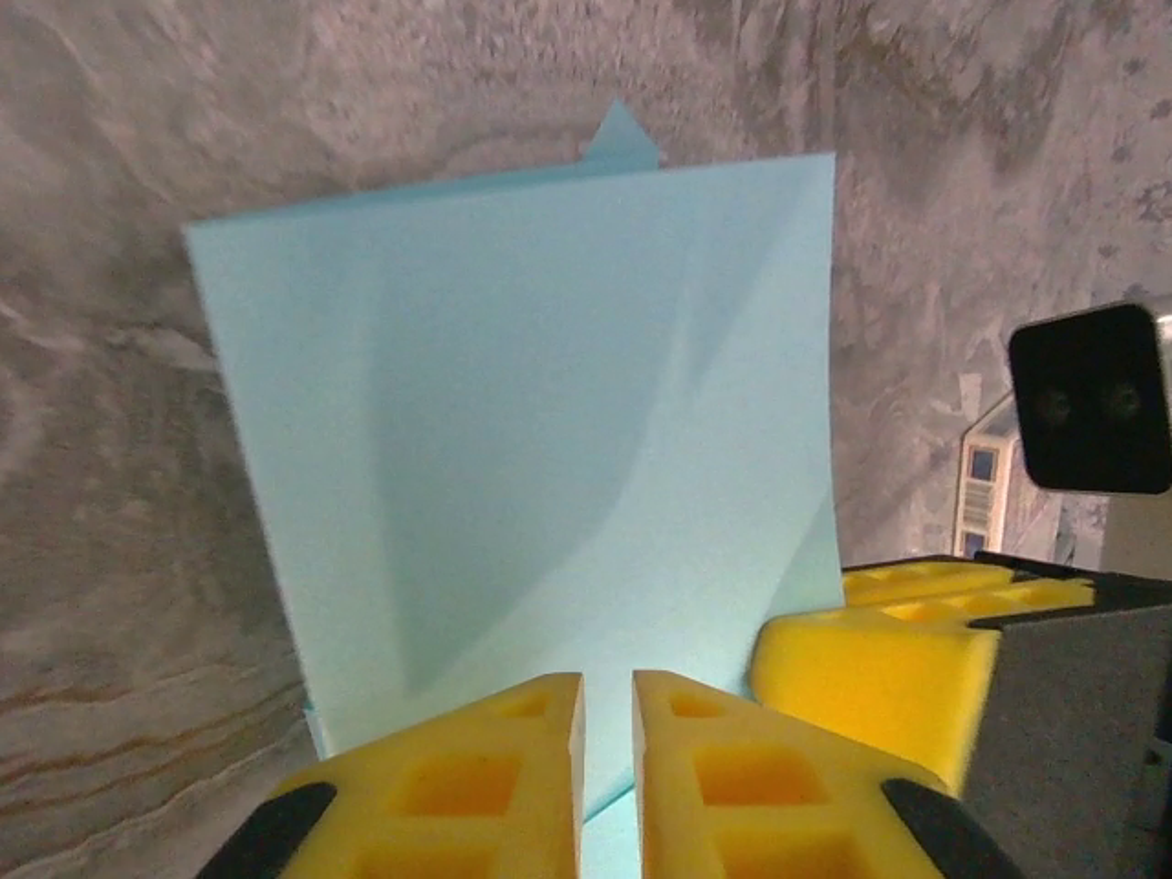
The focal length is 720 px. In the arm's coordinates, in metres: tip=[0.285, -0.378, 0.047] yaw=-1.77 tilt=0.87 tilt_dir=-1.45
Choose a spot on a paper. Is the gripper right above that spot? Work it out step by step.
Paper: at (531, 394)
Going straight down, the gripper lands at: (501, 659)
Offset right in the image ≈ 0.007 m
Offset up in the image ≈ 0.039 m
Image right, in the arm's axes = (cos(yaw), sin(yaw)) = (cos(-1.77), sin(-1.77)) = (-0.198, -0.980)
Image up, in the arm's axes = (-sin(yaw), cos(yaw)) = (0.980, -0.198)
Move = offset right × image right + offset up × image up = 0.007 × (-0.198, -0.980) + 0.039 × (0.980, -0.198) = (0.037, -0.015) m
Target = tip + move = (0.285, -0.378) + (0.037, -0.015) = (0.322, -0.393) m
Distance to move = √(0.037² + (-0.015)²) = 0.040 m
Lined up (within 0.02 m)? 0.040 ≥ 0.02, so no
